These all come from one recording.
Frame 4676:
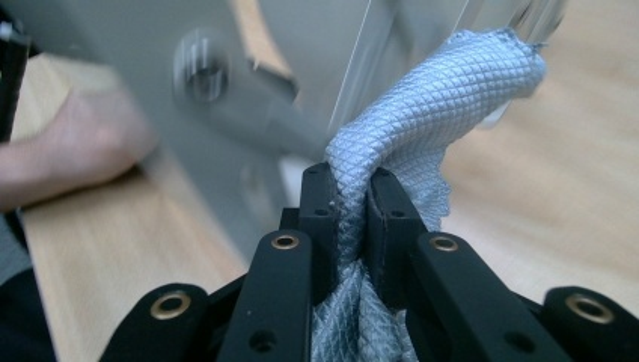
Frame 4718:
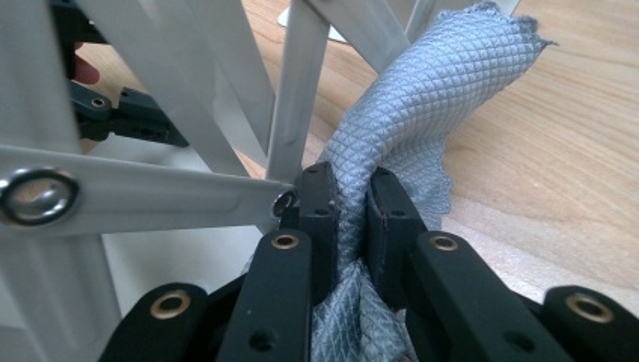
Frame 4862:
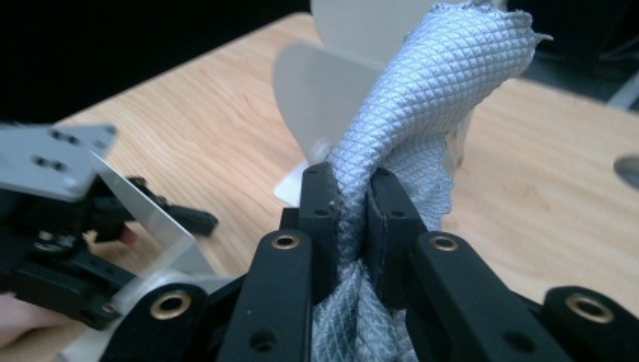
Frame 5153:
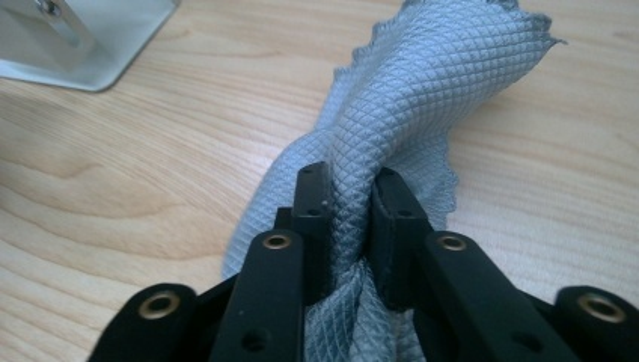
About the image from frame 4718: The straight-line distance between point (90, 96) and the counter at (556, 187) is 0.197 m.
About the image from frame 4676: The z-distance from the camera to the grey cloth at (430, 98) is 0.097 m.
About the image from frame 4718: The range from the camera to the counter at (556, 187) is 0.133 m.
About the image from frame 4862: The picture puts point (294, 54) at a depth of 0.172 m.
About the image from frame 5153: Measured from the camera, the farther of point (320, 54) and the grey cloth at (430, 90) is point (320, 54).
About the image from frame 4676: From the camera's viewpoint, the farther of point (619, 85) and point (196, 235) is point (619, 85).
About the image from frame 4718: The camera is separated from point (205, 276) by 0.138 m.
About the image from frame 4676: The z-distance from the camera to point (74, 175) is 0.226 m.
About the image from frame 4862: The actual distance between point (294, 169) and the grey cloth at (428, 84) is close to 0.235 m.
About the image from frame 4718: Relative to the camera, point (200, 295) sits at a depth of 0.062 m.
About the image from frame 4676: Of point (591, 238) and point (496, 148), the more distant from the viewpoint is point (496, 148).
